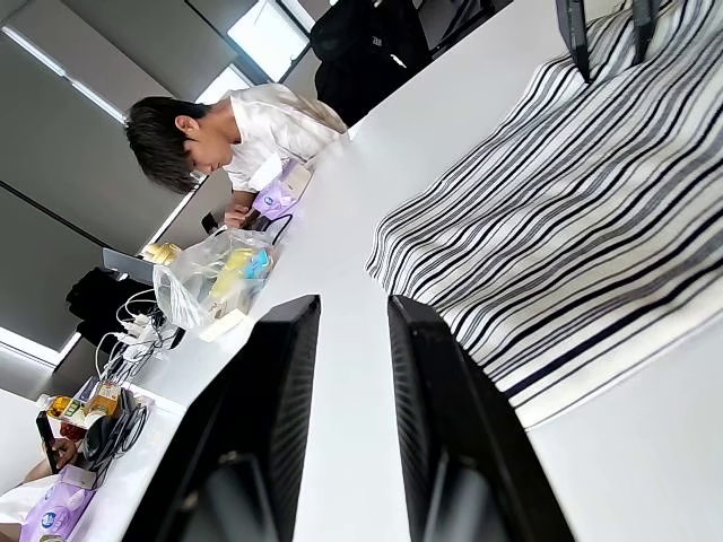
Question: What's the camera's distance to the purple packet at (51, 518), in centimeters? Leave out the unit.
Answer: 55.5

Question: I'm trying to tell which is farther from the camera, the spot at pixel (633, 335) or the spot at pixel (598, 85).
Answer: spot at pixel (598, 85)

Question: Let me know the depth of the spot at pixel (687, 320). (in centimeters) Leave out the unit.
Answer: 13.5

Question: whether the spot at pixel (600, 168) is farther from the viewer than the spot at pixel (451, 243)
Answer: no

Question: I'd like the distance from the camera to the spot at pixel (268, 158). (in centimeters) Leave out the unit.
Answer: 96.9

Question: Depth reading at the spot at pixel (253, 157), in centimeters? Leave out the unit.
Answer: 102.1

